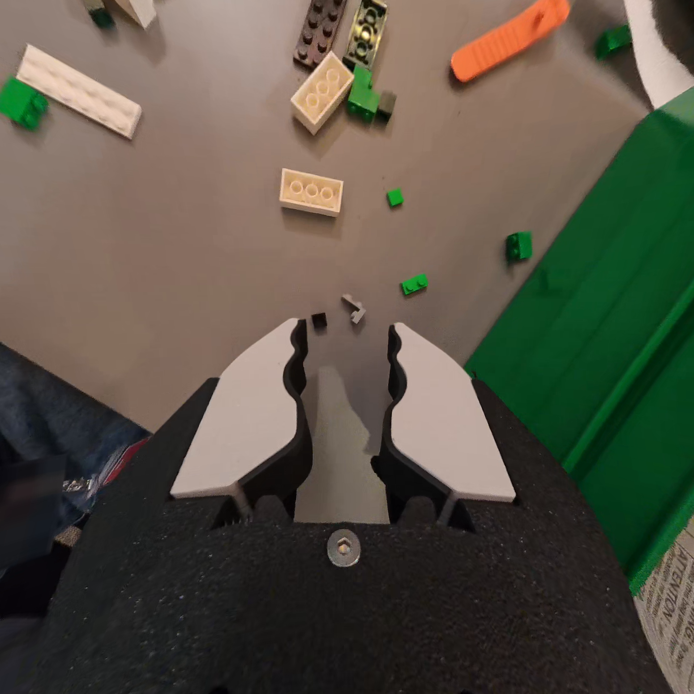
- between the spot at (x=653, y=179) and the spot at (x=582, y=122) which is further from camera
[A] the spot at (x=582, y=122)
[B] the spot at (x=653, y=179)
- A
- How far does the camera sit from the spot at (x=660, y=338)?
[A] 0.054 metres
[B] 0.096 metres
[C] 0.169 metres
[D] 0.299 metres
- B
- Any idea how far the spot at (x=582, y=122) is from the spot at (x=660, y=338)?
[A] 0.174 metres
[B] 0.098 metres
- A
- camera to the spot at (x=660, y=119) distance pls
[A] 0.078 metres
[B] 0.171 metres
- B
- Along the viewing direction, how far away is the spot at (x=330, y=586)?
[A] 0.096 metres
[B] 0.045 metres
- B
- How far away does the spot at (x=440, y=325) sit from the point where this was shot?
[A] 0.190 metres
[B] 0.279 metres
- A
- Tell me the distance between the camera and the spot at (x=127, y=80).
[A] 0.066 metres
[B] 0.031 metres
[C] 0.143 metres
[D] 0.014 metres
- C
- Measure the spot at (x=660, y=119) to the spot at (x=330, y=586), straight line.
[A] 0.521 metres
[B] 0.283 metres
- B
